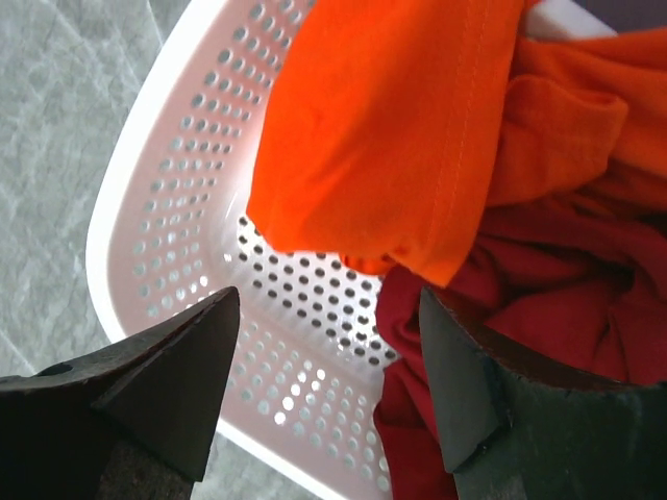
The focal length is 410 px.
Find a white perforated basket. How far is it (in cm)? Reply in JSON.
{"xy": [188, 208], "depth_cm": 22.9}
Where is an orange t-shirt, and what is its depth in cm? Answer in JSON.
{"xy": [396, 125], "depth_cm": 14.7}
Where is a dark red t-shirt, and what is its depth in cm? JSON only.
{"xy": [542, 281], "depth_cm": 17.0}
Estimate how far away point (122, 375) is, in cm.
7.4
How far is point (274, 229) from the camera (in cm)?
17.8
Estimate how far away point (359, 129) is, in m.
0.148
